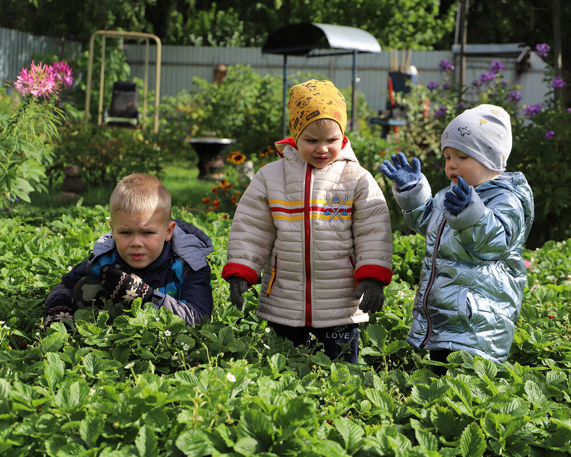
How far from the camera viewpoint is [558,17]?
735 cm

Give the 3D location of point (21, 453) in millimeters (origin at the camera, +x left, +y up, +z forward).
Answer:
(723, -616, 1679)

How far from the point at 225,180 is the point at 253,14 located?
19.9m

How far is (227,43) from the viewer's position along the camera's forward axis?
24328 mm

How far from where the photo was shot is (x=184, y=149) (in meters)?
14.8

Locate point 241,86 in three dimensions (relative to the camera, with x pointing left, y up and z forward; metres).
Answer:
(1.01, 3.23, 13.95)

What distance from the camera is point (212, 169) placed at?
1132cm

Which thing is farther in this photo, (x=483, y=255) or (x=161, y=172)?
(x=161, y=172)

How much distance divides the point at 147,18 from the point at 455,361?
23040 millimetres

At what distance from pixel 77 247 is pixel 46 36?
14.8 meters

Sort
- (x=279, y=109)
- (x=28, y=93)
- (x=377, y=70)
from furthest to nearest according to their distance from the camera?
(x=377, y=70)
(x=279, y=109)
(x=28, y=93)

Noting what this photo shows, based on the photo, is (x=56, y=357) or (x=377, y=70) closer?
(x=56, y=357)

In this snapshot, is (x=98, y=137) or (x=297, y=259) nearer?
(x=297, y=259)

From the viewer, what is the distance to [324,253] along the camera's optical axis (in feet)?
8.83

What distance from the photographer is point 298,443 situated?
1653 millimetres

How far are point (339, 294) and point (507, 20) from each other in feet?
52.9

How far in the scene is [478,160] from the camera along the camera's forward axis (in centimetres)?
245

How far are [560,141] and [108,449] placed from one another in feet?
17.6

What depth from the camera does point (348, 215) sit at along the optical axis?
8.95 ft

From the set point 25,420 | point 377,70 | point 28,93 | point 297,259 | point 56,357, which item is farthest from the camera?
point 377,70

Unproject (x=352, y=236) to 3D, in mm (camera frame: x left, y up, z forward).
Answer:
(-305, -38, 2777)

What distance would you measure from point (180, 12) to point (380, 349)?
23.9 metres

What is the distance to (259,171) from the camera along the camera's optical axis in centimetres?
284
